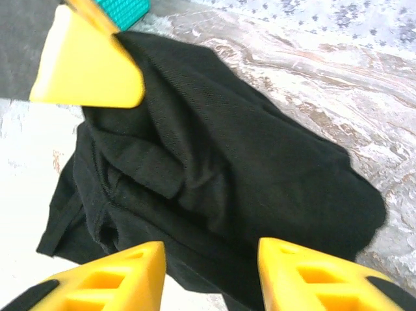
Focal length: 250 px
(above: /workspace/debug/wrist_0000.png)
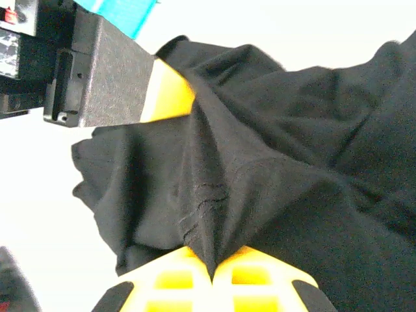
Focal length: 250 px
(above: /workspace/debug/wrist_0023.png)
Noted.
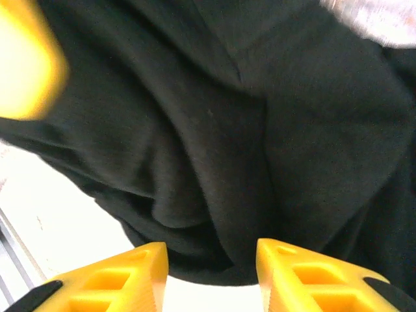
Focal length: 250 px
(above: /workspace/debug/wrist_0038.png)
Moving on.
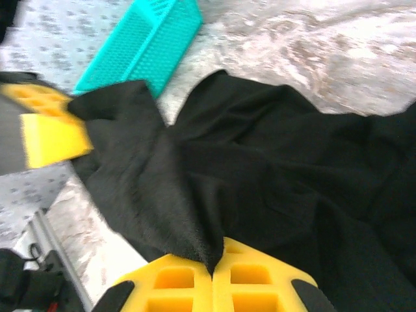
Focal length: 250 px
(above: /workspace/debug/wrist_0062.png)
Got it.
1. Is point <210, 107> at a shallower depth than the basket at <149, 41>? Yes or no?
Yes.
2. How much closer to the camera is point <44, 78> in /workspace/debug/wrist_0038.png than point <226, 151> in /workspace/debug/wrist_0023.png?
5.5 cm.
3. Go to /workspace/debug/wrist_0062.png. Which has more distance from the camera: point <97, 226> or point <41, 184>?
Point <41, 184>.
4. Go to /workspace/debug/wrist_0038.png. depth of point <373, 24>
26.4 cm.
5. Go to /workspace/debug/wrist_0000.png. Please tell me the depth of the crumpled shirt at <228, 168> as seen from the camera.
12.1 cm.
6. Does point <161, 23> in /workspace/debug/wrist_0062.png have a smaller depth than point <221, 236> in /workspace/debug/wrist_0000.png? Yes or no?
No.
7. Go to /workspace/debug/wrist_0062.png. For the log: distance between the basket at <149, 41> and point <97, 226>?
38.4 cm.
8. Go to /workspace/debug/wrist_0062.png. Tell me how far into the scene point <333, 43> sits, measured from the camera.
37.0 cm.
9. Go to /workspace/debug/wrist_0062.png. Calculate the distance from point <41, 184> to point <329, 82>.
74.3 cm.
